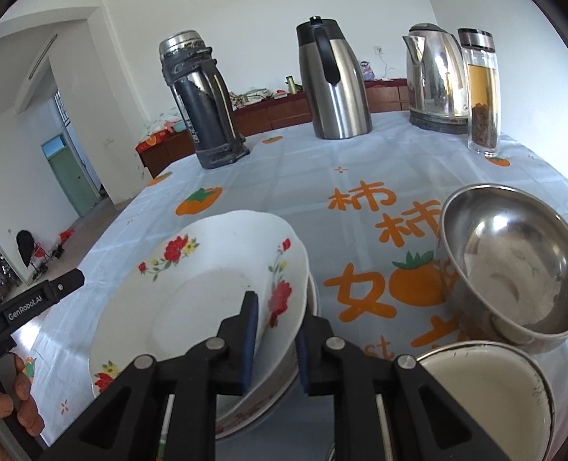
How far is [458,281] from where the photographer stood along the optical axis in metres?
0.09

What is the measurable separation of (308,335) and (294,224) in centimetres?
17.3

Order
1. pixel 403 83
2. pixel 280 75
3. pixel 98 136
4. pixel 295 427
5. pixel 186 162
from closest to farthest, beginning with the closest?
pixel 295 427 → pixel 186 162 → pixel 403 83 → pixel 280 75 → pixel 98 136

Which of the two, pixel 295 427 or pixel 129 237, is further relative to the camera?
pixel 129 237

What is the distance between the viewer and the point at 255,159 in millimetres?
465

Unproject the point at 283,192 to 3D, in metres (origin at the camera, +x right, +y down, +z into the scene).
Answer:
(-0.001, -0.051, 0.314)

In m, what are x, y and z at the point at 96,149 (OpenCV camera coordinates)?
(-2.979, -1.346, 2.710)

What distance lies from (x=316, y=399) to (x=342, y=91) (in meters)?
0.46

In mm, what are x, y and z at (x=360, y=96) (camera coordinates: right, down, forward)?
(154, -265, 395)

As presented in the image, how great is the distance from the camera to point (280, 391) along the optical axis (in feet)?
0.28

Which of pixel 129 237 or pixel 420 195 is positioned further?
pixel 129 237

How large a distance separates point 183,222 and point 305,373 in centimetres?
31.0

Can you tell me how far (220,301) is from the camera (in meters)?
0.16

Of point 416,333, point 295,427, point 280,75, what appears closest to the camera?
point 295,427

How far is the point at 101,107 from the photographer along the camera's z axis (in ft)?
7.41

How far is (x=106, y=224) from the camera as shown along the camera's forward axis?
9.880 ft

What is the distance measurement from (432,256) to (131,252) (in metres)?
0.38

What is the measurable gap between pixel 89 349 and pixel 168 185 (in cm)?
42.7

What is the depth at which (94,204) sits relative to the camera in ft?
14.89

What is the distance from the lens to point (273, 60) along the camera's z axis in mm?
1932

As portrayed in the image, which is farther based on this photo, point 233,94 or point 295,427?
point 233,94

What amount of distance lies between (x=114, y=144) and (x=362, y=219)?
3.75 metres

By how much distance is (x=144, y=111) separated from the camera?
2352mm
